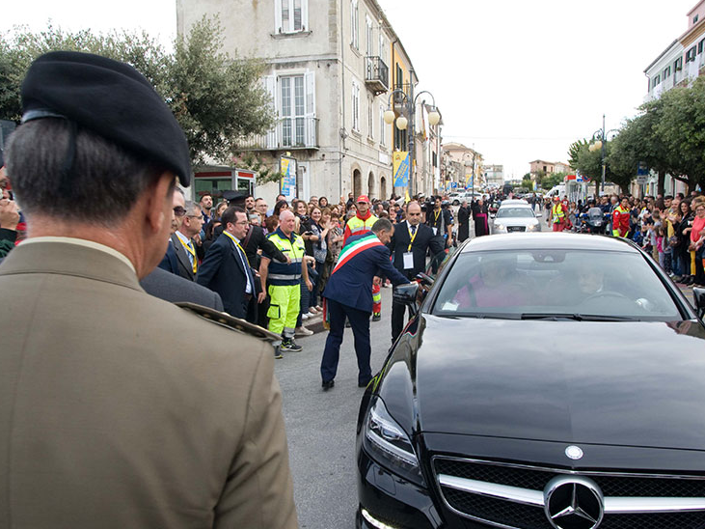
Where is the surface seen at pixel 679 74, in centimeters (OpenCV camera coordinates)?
(2694, -1561, 4739)

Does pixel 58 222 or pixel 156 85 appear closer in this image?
pixel 58 222

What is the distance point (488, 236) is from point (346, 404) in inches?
81.2

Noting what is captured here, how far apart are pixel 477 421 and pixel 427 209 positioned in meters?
15.3

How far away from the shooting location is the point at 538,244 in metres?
4.67

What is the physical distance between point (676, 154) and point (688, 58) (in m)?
27.5

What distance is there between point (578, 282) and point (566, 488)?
211cm

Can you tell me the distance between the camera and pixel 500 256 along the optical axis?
4.59 metres

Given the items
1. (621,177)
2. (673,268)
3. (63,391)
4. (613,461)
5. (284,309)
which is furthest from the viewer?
(621,177)

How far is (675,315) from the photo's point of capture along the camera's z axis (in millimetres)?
3814

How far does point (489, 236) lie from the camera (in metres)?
5.26

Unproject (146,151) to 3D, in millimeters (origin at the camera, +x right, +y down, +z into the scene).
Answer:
(-338, -186, 977)

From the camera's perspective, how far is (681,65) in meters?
47.3

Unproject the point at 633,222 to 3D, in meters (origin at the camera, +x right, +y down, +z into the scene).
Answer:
(10.03, -1.50, 20.56)

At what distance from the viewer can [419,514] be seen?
2.57 metres

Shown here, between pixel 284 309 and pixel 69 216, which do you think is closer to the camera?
pixel 69 216

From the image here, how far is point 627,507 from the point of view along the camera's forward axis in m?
2.34

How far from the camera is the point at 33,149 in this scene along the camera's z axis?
973 mm

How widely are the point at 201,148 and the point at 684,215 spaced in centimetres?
1330

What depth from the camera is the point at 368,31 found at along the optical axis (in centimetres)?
2916

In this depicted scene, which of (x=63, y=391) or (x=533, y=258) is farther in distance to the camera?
(x=533, y=258)

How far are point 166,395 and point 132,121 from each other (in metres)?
0.45

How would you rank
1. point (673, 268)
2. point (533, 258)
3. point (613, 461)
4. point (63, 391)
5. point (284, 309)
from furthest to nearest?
1. point (673, 268)
2. point (284, 309)
3. point (533, 258)
4. point (613, 461)
5. point (63, 391)
